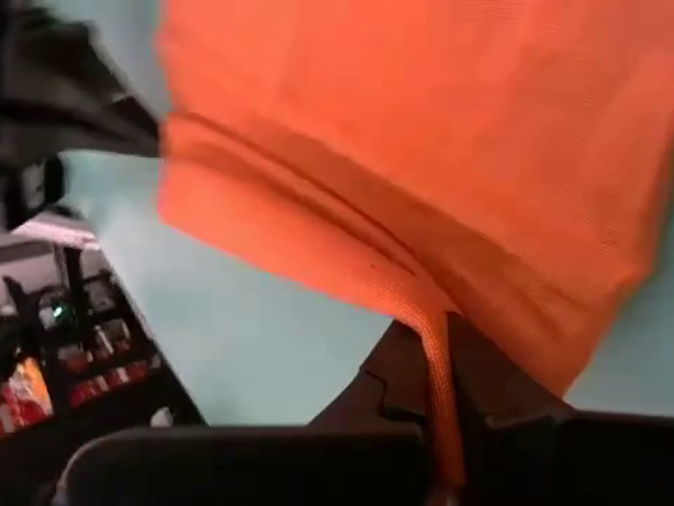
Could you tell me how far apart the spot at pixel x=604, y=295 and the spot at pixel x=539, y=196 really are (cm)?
3.1
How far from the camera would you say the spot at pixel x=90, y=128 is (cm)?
26.9
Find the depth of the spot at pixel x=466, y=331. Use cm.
9.0
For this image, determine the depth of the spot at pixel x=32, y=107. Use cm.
26.4
